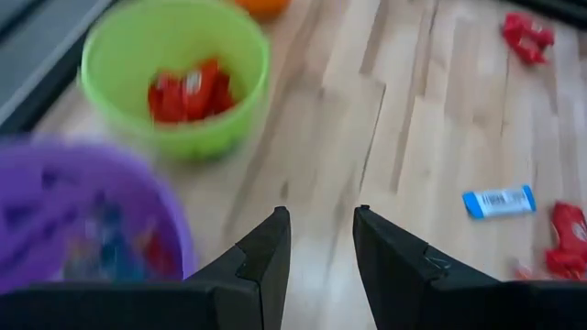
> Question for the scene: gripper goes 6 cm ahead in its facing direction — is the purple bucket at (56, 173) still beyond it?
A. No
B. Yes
B. Yes
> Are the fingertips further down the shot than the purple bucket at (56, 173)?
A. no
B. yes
B. yes
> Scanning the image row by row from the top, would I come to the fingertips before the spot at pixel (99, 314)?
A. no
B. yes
B. yes
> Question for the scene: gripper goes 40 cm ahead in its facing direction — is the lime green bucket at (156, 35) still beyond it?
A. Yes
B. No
B. No
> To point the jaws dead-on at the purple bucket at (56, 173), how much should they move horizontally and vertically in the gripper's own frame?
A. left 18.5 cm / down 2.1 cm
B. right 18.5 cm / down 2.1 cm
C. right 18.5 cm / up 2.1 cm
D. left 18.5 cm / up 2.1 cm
A. left 18.5 cm / down 2.1 cm
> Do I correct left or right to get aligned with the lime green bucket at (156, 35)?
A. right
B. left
B. left
